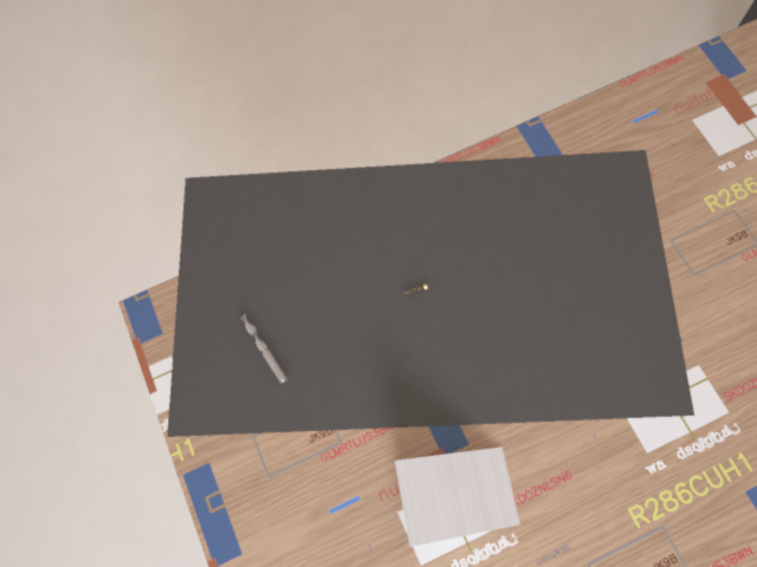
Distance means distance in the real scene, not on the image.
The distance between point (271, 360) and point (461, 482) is 26.8 centimetres.
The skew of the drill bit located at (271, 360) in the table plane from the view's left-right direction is 56 degrees.
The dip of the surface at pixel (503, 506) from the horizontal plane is 32 degrees.
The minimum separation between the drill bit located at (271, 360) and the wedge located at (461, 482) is 16.8 centimetres.
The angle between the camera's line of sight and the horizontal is 70 degrees.
